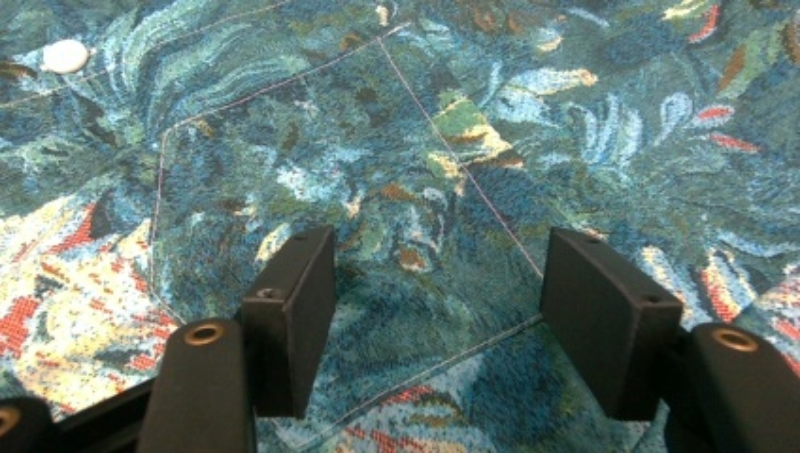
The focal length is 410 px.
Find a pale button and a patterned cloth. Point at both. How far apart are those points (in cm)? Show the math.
Pale button: pixel (65, 57), depth: about 14.2 cm
Patterned cloth: pixel (448, 127), depth: about 13.1 cm
Difference across the image: about 13.5 cm
Depth difference = 14.2 - 13.1 = 1.1 cm
Total distance = sqrt(difference across the image^2 + depth difference^2) = sqrt(13.5^2 + 1.1^2) = 13.5 cm
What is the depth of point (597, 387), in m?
0.07
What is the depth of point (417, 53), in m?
0.14
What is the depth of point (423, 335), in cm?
10.6
